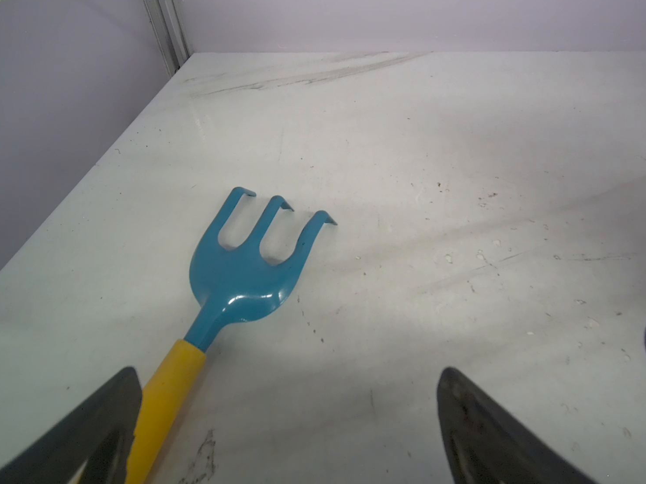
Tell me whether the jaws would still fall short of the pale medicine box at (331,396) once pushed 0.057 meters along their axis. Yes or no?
no pale medicine box in view
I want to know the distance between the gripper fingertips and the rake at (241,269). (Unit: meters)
0.078 meters
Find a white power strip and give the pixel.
can't see any white power strip
